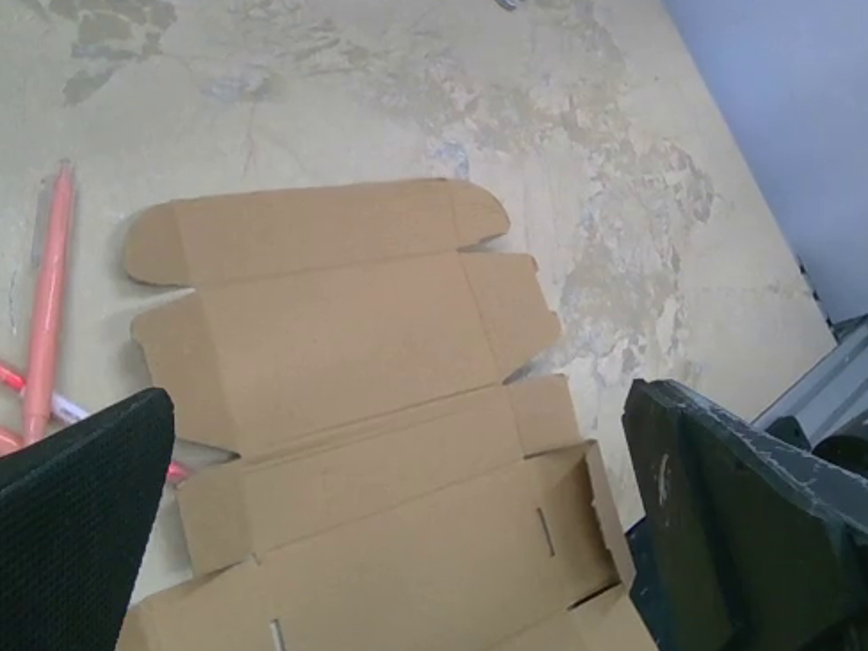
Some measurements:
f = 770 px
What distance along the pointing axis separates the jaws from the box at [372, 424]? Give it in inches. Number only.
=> 5.5
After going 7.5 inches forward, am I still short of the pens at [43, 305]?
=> no
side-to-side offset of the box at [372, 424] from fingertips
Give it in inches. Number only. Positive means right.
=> -1.4
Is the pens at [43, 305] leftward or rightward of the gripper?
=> left
